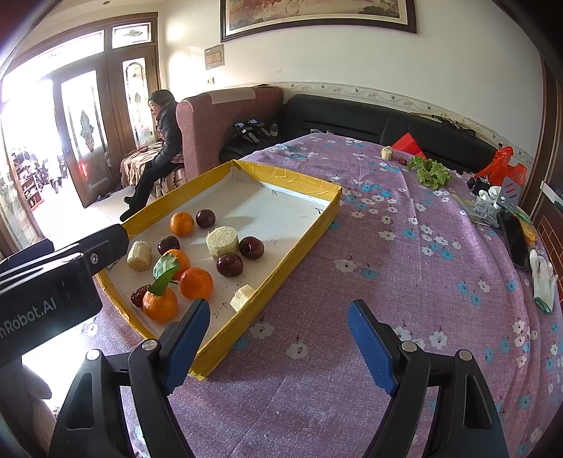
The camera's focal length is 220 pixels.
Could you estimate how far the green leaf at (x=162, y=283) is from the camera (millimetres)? 177 millimetres
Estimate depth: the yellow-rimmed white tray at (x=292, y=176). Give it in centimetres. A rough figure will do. 36 centimetres
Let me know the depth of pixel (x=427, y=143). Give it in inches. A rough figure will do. 43 inches
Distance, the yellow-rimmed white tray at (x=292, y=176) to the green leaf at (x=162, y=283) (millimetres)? 270 millimetres
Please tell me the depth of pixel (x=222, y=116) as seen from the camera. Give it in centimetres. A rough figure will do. 124 centimetres
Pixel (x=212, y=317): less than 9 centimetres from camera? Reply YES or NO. NO
